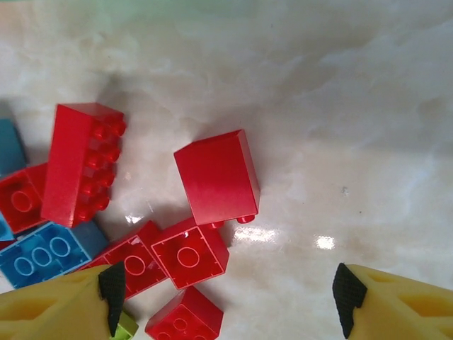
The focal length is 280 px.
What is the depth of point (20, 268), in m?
0.17
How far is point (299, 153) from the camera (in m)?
0.15
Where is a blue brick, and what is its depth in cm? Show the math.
Position in the image: (42, 258)
Endpoints: (5, 277), (96, 226)
Apparent size = √((96 − 5)² + (277 − 226)²) = 104 px
Physical size ≈ 6.8 cm
Depth = focal length × physical size / apparent size = 280 × 6.8 / 104 = 18.3 cm
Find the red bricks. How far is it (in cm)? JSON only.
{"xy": [187, 255], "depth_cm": 15.5}
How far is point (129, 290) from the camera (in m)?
0.17
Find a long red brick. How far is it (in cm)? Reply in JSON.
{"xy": [83, 163], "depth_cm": 13.9}
